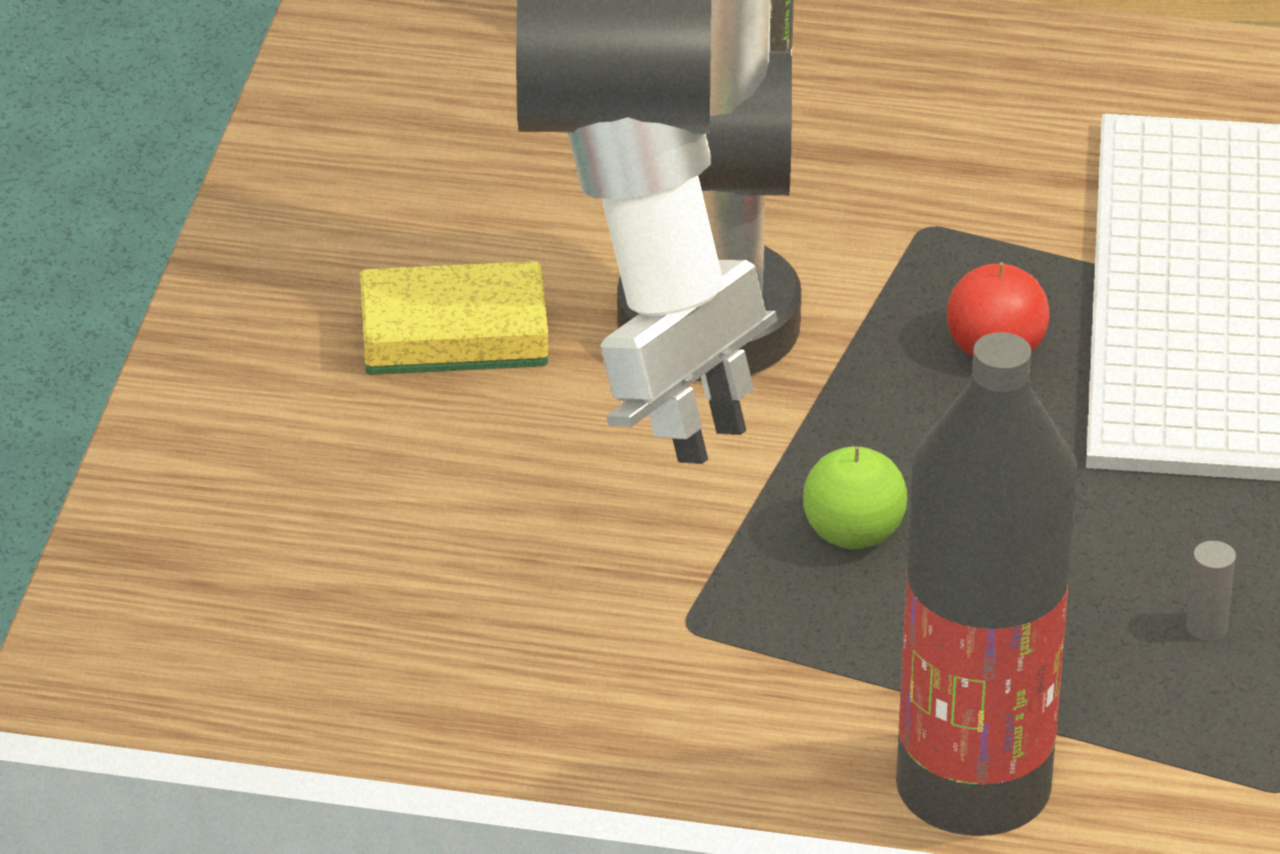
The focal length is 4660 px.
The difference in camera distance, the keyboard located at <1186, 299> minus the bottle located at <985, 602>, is 1.5 feet.
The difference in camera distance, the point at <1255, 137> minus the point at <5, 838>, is 2.2 feet.
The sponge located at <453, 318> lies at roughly 9.6 feet from the camera.
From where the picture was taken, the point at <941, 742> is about 8.4 feet away.
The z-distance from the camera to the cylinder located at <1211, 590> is 8.8 feet.
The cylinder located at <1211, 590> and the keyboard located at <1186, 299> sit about 1.0 feet from each other.
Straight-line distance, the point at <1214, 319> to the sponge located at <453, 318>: 1.6 feet.
